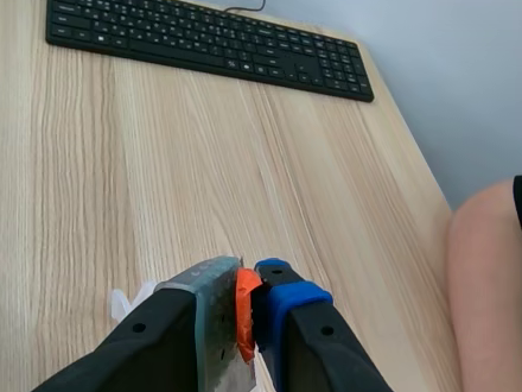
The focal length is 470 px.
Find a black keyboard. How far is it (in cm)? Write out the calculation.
Location: (201, 36)
Opposite edges: (47, 8), (363, 65)
Apparent size = sqrt((363 - 47)^2 + (65 - 8)^2) = 321 px
Actual size ≈ 40.7 cm
Depth = focal length * actual size / apparent size = 470 * 40.7 / 321 = 59.6 cm
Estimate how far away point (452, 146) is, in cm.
77.0
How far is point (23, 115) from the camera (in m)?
0.427
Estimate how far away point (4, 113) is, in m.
0.421
